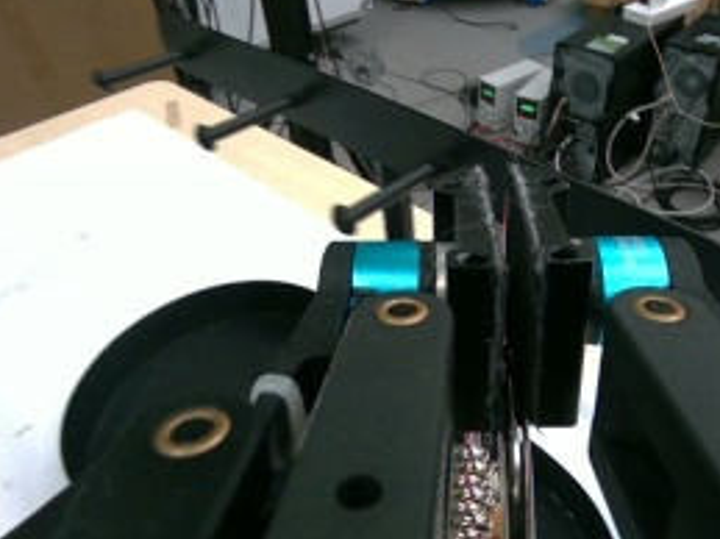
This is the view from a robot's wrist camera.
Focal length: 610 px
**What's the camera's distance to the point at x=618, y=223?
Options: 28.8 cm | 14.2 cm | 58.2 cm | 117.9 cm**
14.2 cm

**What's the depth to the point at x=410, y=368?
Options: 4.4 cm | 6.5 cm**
6.5 cm

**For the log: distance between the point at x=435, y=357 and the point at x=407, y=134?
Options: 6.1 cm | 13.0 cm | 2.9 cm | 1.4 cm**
13.0 cm

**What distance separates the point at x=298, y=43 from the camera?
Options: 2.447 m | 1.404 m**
1.404 m

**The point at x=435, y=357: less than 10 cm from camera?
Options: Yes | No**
Yes

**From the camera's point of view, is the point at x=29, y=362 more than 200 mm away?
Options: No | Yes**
Yes

